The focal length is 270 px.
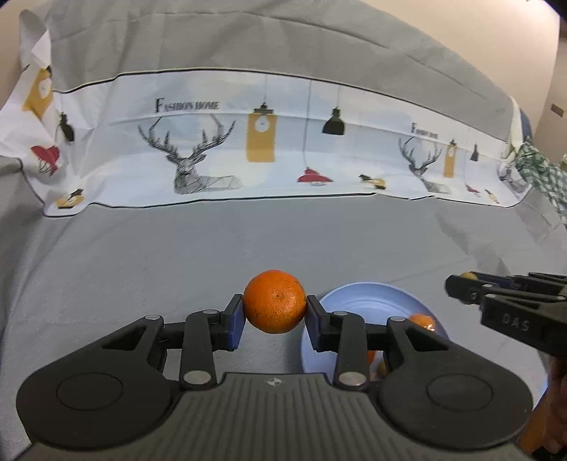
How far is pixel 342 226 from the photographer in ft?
1.457

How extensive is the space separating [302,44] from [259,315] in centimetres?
54.9

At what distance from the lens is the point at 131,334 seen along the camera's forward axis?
7.9cm

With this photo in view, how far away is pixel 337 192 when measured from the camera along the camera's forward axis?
51.7cm

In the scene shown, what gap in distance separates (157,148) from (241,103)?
194 mm

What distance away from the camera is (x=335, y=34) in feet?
1.463

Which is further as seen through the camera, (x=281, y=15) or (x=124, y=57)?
(x=281, y=15)

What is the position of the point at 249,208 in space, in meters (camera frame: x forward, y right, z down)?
(0.438, -0.045, -0.049)

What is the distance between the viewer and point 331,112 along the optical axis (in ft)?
1.792

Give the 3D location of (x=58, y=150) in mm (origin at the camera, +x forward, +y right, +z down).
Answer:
(321, -377, -151)

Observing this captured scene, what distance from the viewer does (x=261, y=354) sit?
260 mm

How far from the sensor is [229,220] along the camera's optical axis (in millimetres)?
407

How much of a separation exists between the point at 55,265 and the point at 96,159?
0.867 feet

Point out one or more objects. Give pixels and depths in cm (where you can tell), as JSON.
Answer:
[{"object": "green checked cloth", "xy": [542, 177]}, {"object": "grey cloth", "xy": [177, 262], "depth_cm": 32.9}, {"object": "pale blue plate", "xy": [358, 301], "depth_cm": 32.0}, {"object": "orange mandarin", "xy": [275, 301], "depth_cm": 13.6}]

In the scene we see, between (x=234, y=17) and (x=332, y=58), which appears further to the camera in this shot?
(x=332, y=58)

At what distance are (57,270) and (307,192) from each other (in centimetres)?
44.8

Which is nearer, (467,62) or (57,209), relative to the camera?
(57,209)

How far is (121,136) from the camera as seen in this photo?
0.429m
